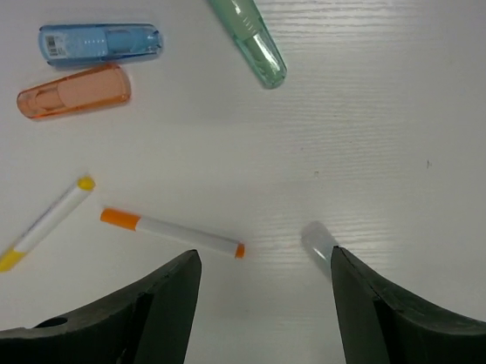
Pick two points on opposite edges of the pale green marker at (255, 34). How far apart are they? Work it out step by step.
Physical size ~ 2.3 cm
Edges: (238, 46), (266, 28)
Apparent size = sqrt((266 - 238)**2 + (46 - 28)**2) = 33 px
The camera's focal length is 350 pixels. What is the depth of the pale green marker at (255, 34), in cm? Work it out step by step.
Distance = focal length * physical size / apparent size = 350 * 2.3 / 33 = 24.4 cm
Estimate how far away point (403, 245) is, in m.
0.305
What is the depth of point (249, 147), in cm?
27.7
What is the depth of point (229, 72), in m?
0.261
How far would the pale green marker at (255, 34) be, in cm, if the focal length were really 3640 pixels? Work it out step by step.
Distance = focal length * physical size / apparent size = 3640 * 2.3 / 33 = 253.7 cm
